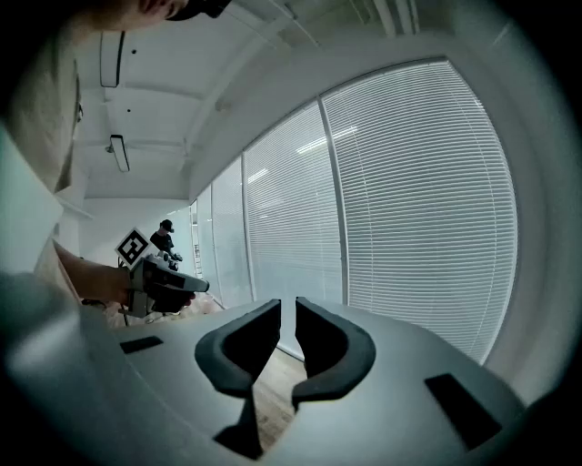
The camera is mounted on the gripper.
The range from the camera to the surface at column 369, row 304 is 76 cm.
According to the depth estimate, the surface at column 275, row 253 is 127 cm from the camera.
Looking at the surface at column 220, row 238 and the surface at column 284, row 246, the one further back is the surface at column 220, row 238.
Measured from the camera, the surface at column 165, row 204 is 266 cm away.
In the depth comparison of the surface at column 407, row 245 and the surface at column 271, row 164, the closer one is the surface at column 407, row 245.
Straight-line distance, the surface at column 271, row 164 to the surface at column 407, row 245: 127 cm.
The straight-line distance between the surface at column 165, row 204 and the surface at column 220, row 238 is 223 cm.
